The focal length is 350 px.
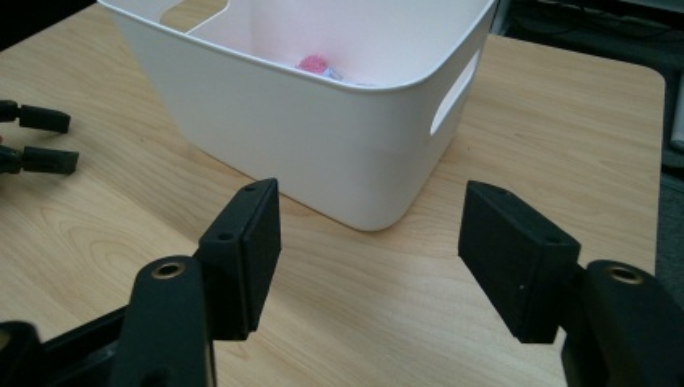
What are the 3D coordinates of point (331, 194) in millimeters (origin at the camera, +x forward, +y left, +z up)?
(255, 7, -1)

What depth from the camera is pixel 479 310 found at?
244mm

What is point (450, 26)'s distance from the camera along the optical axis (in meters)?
0.290

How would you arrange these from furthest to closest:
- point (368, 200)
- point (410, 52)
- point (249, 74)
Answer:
1. point (410, 52)
2. point (368, 200)
3. point (249, 74)

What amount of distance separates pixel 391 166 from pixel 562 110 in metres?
0.259

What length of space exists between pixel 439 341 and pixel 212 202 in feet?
0.718

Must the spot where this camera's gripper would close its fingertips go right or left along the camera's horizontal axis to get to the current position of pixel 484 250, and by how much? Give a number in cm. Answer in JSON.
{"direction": "right", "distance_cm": 2.8}

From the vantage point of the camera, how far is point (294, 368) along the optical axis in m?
0.229

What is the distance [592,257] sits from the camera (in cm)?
26.3

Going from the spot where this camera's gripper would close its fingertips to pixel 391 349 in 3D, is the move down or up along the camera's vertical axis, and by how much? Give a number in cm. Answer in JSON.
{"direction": "down", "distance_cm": 9.7}

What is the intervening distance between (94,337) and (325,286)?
20.6cm

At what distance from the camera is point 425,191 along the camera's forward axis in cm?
30.8

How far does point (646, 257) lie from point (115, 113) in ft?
1.727

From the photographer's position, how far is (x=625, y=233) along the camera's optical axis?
27.3 centimetres

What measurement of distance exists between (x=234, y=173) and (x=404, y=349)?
0.214 meters

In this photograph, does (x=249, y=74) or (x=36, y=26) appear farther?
(x=36, y=26)

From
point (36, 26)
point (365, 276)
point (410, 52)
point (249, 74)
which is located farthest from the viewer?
point (36, 26)

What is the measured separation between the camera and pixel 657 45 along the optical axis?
1519mm

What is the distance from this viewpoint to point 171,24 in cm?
52.0

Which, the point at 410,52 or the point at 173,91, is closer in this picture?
the point at 173,91

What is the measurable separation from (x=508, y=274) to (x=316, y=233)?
217 millimetres

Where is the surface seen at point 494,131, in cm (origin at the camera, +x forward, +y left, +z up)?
(34.8, -15.2, 6.2)

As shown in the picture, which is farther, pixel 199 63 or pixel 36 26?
pixel 36 26

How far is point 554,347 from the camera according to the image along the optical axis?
0.742 ft

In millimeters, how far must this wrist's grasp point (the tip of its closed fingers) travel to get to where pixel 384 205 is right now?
137

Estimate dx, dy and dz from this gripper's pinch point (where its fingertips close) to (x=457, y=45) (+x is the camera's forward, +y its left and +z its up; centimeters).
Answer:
(6.5, -5.0, 8.1)

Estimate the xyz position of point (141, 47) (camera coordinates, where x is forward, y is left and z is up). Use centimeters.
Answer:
(24.8, 14.3, 10.4)
